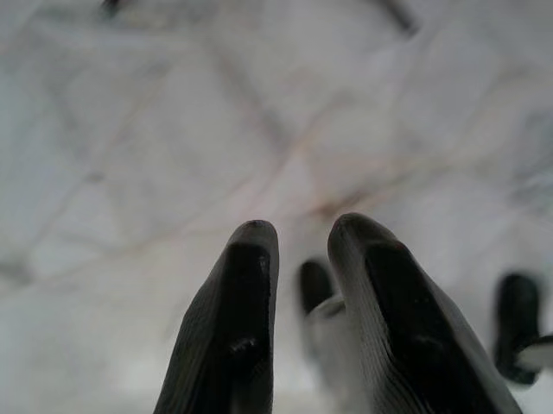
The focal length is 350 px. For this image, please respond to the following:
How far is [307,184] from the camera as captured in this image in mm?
665

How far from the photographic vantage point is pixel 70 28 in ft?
2.543

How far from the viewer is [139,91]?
0.753 m

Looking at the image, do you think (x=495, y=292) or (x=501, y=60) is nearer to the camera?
(x=495, y=292)

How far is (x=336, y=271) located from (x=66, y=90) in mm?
864

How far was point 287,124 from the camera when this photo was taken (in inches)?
27.95

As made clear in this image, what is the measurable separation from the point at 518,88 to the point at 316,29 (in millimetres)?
443

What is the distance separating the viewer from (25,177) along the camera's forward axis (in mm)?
740

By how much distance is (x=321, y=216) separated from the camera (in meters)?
0.649

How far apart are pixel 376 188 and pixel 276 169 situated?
19.3cm

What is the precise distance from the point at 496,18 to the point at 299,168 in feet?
1.812

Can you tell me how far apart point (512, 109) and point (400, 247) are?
0.824m

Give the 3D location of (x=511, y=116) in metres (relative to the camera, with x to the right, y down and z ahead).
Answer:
(0.479, -0.190, 0.724)

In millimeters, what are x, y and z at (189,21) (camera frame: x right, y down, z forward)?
(-198, -411, 770)

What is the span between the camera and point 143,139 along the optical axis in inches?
28.95

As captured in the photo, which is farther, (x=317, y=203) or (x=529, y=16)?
(x=529, y=16)

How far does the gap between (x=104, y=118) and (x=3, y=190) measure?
26.0 cm

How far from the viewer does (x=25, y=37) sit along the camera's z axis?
776 mm

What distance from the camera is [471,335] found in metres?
0.064

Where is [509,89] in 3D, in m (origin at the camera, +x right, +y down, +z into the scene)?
(0.482, -0.251, 0.734)
